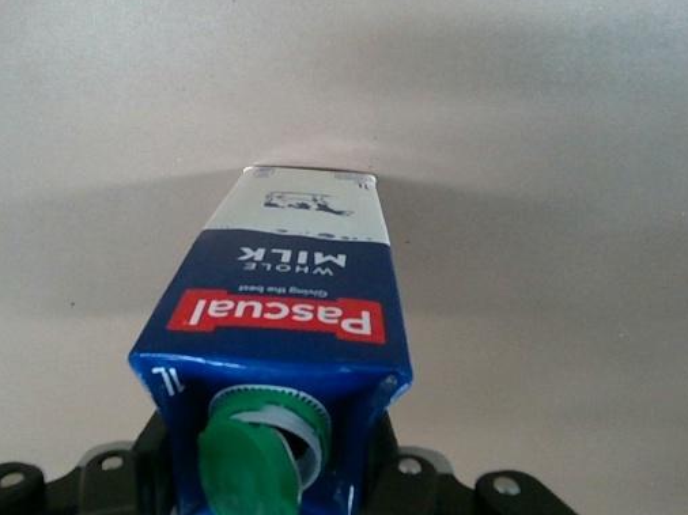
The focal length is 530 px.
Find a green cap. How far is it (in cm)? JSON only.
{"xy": [250, 473], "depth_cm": 11.6}
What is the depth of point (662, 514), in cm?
39.3
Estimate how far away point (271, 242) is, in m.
0.181
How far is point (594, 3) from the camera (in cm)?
26.8
